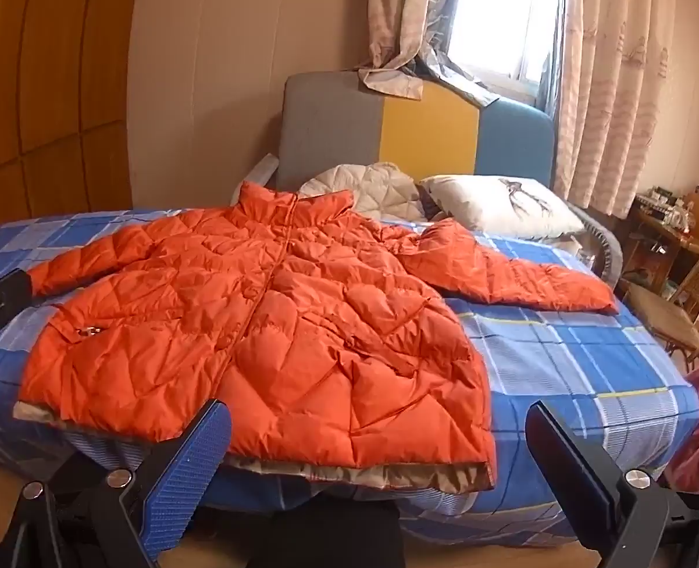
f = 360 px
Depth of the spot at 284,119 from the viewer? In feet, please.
About 4.2 ft.
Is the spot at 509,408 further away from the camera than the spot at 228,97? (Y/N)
N.
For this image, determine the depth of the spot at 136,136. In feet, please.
Its depth is about 5.1 ft.
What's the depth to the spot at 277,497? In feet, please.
Roughly 1.0 ft from the viewpoint.
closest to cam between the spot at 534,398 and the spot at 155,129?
The spot at 534,398 is closer to the camera.
